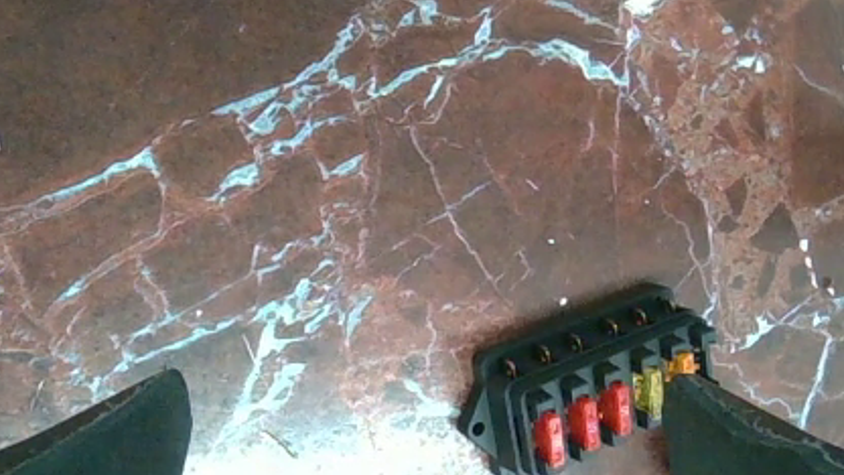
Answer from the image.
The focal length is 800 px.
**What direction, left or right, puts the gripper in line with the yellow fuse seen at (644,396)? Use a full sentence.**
To line up with the yellow fuse seen at (644,396), the gripper must shift right.

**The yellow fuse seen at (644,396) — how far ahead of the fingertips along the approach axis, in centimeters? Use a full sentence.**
The forward distance from the fingertips along the gripper's pointing direction to the yellow fuse seen at (644,396) is 7.5 centimeters.

